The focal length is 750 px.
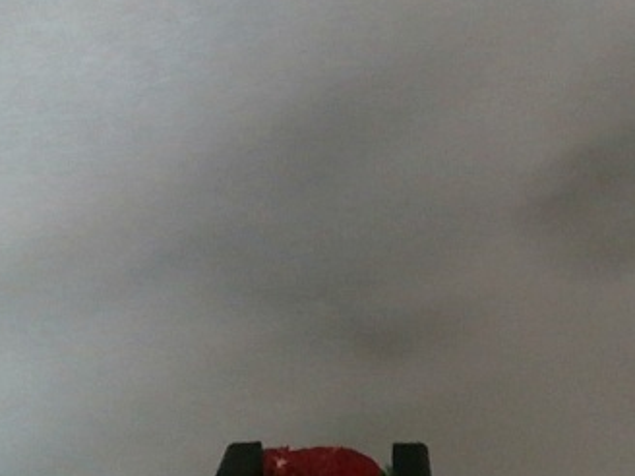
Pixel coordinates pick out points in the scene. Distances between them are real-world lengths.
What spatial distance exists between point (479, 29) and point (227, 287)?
131mm

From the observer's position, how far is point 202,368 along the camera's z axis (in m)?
0.304

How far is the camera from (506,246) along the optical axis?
24.2 centimetres

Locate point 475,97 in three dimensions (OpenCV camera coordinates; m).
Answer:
(0.048, -0.042, 0.222)

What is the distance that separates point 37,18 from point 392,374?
0.572 ft

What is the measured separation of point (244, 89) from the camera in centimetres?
24.2

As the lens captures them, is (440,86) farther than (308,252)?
No

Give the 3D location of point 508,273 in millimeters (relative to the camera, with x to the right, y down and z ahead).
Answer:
(64, 12, 247)

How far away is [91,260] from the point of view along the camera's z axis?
11.55 inches

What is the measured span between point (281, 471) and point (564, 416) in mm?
144

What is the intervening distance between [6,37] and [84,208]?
65 millimetres

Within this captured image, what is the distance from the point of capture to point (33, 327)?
0.320m

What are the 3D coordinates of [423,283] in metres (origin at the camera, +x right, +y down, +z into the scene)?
(0.037, 0.016, 0.258)

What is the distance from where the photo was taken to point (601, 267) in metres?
0.236

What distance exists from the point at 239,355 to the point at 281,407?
0.092 feet

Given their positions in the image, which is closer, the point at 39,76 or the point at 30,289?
the point at 39,76

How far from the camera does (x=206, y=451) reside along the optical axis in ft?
1.069

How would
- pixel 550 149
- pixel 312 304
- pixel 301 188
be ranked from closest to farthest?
pixel 550 149 < pixel 301 188 < pixel 312 304

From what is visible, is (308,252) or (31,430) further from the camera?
(31,430)

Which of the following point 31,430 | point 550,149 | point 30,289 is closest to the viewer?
point 550,149

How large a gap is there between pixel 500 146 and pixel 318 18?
68 millimetres

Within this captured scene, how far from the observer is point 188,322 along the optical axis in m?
0.294

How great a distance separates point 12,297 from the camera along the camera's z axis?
1.033ft
